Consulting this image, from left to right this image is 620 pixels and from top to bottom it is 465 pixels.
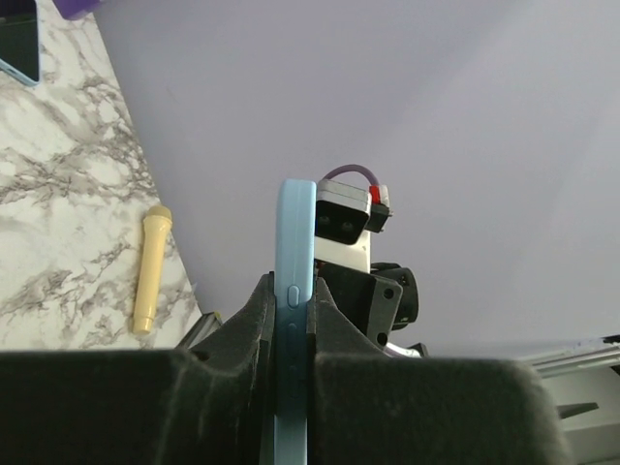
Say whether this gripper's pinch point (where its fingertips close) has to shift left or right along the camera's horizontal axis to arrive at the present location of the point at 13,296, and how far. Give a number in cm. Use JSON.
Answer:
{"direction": "left", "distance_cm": 31.9}

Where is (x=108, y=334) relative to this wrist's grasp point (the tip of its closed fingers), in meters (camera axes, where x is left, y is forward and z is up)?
(0.284, 0.384, -0.120)

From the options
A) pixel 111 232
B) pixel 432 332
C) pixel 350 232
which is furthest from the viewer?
pixel 432 332

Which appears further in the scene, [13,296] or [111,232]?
[111,232]

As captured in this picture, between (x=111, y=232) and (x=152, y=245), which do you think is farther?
(x=152, y=245)

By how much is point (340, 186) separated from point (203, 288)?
26.26 inches

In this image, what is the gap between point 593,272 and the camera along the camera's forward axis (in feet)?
2.601

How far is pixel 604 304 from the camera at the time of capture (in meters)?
0.810

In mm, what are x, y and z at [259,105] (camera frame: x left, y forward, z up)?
(106, 753, 263)

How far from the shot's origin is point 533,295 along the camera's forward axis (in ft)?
2.677

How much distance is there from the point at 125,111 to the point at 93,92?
86 mm

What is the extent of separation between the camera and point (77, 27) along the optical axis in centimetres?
63.7

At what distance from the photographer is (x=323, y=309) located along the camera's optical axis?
106 mm

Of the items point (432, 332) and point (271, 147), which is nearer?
point (271, 147)

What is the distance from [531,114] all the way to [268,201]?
543mm

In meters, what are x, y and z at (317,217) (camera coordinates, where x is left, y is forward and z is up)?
(-0.003, 0.280, 0.014)

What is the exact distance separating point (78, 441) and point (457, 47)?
2.679ft

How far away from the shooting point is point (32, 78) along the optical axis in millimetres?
494

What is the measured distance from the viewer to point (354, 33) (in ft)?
2.320

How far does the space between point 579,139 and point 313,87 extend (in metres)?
0.525

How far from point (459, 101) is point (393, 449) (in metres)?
0.796

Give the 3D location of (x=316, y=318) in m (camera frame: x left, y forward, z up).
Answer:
(-0.001, 0.100, -0.021)

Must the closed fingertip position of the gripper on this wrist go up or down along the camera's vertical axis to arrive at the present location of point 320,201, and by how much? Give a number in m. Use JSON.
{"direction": "up", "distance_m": 0.044}

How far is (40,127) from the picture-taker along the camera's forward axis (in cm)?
50.2

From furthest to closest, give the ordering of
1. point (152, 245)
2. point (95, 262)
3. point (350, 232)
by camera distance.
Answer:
point (152, 245)
point (95, 262)
point (350, 232)

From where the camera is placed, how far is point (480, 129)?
73.4 centimetres

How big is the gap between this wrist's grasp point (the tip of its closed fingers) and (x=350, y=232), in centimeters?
14.4
